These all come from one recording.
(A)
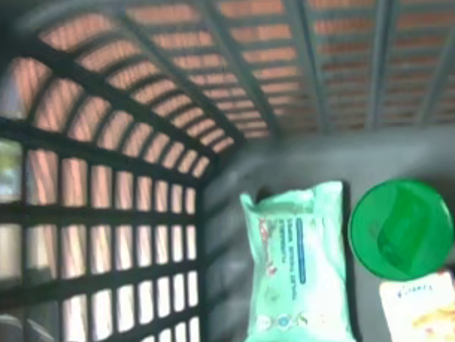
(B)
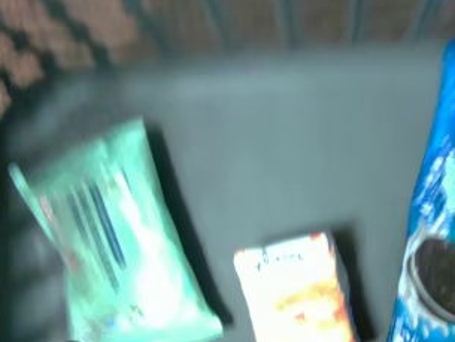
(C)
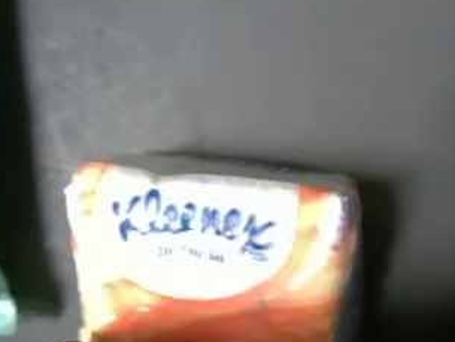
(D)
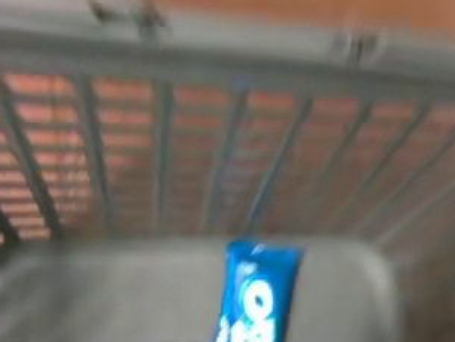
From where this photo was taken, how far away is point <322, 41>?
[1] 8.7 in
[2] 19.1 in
1
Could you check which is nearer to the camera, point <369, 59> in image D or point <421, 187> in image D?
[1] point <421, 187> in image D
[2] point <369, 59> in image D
2
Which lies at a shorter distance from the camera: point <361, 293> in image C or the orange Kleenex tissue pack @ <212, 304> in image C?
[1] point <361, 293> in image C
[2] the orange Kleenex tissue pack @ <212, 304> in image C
2
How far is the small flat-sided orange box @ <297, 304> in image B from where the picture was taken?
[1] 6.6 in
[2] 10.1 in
2
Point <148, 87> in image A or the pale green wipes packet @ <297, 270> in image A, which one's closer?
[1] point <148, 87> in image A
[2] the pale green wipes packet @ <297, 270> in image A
1
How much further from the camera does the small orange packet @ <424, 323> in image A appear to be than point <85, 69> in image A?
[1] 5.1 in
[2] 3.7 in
2
